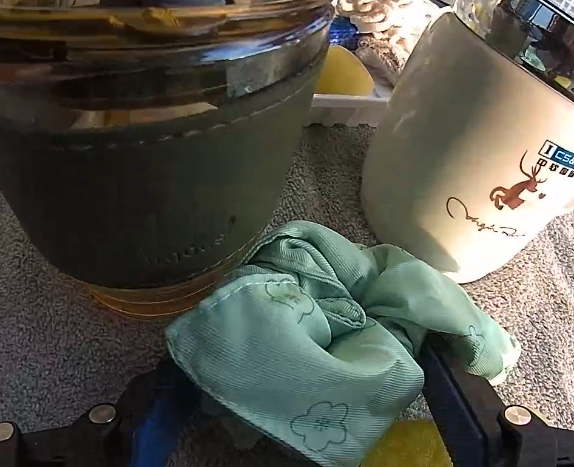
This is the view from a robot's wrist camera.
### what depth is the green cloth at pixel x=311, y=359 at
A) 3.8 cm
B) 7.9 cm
B)

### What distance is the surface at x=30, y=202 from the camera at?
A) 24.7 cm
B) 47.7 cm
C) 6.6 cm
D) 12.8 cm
C)

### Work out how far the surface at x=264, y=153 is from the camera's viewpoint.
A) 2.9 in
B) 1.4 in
A)

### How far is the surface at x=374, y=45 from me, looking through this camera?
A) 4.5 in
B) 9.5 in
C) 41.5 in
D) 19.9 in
B)

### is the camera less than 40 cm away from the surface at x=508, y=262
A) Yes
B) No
A)

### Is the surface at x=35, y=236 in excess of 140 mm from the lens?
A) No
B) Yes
A)

